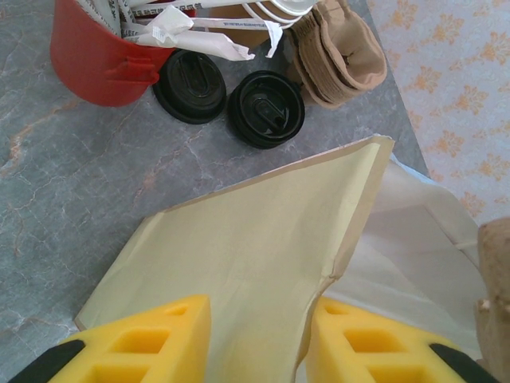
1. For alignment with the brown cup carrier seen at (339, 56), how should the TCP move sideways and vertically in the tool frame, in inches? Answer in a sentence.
Pointing the fingers straight at the brown cup carrier seen at (339, 56) calls for a shift of 3.9 inches to the right and 2.2 inches up.
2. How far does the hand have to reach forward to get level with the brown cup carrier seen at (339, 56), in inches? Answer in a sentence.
The forward offset of the brown cup carrier seen at (339, 56) from the gripper's fingertips along the tool axis is 13.5 inches.
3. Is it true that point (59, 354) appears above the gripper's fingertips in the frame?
No.
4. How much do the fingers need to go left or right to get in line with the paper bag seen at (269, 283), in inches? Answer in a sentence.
The off-center distance of the paper bag seen at (269, 283) from the gripper centerline is 0.2 inches to the right.
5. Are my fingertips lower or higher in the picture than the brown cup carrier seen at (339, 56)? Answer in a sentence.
The fingertips are lower in the picture.
